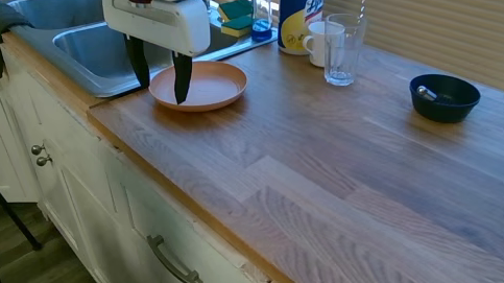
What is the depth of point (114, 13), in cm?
63.8
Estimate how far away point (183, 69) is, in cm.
62.0
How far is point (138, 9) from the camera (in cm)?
60.4
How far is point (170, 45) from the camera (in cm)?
59.3
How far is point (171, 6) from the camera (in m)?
0.54
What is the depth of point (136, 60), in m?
0.67
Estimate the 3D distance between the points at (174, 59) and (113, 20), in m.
0.13
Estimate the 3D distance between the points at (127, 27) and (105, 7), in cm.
5.2
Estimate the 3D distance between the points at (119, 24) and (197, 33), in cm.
16.2
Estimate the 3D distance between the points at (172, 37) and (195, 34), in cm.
4.3
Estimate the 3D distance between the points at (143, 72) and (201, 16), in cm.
18.3
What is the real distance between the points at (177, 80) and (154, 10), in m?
0.11
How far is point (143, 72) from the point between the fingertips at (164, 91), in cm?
4.7
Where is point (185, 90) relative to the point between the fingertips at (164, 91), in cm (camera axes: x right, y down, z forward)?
4.2, 0.0, -3.4
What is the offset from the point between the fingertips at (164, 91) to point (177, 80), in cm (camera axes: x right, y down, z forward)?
3.4, -1.3, -5.3
